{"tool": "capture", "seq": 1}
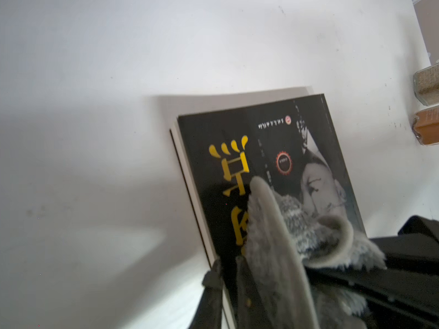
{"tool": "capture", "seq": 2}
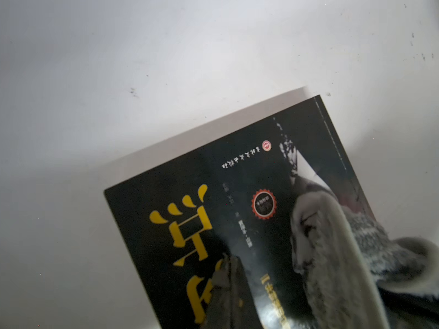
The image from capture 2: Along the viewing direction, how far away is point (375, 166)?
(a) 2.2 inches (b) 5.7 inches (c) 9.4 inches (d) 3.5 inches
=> b
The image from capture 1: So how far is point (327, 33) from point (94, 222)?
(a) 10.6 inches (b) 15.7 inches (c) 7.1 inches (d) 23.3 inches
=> a
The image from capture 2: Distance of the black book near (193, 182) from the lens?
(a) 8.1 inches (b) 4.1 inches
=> b
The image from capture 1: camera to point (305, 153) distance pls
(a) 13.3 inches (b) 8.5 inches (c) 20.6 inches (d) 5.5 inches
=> d
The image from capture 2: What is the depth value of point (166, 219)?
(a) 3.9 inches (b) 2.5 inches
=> a
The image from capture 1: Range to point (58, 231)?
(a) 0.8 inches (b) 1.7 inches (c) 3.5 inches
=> c
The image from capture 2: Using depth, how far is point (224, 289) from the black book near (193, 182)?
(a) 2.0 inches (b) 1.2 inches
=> a
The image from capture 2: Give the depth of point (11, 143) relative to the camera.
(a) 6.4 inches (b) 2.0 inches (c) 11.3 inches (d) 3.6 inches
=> d
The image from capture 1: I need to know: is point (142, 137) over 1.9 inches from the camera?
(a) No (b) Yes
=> b
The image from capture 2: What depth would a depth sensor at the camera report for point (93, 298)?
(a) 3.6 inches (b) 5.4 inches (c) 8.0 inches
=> a
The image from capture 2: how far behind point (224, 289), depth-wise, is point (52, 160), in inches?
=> 0.8 inches
